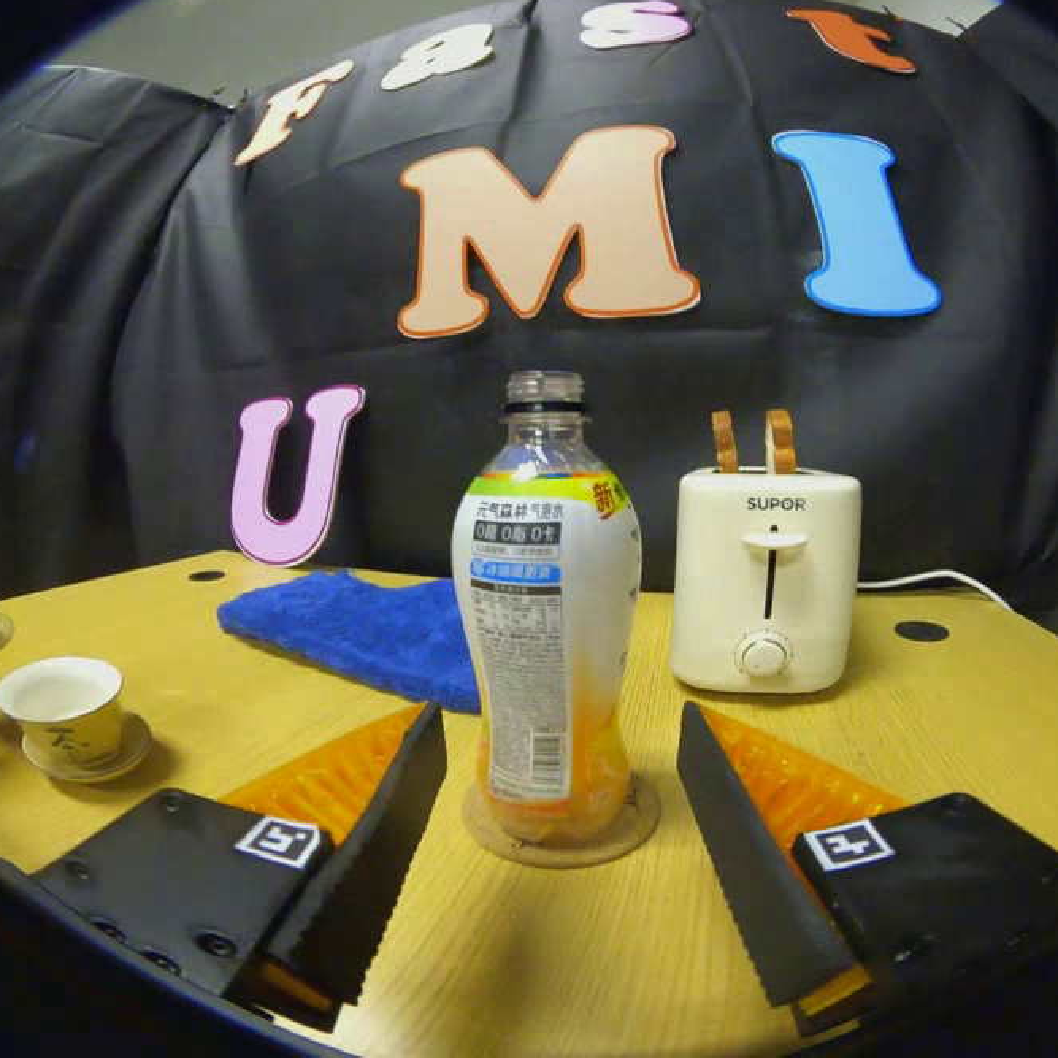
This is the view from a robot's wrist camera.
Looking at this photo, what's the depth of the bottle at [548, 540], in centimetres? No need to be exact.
I'd say 14 centimetres.

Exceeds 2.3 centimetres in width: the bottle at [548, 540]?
yes

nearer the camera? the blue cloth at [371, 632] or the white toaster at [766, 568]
The nearer one is the white toaster.

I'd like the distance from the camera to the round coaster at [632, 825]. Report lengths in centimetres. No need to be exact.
19 centimetres from the camera.

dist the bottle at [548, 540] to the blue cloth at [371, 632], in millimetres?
Straight line: 313 millimetres.

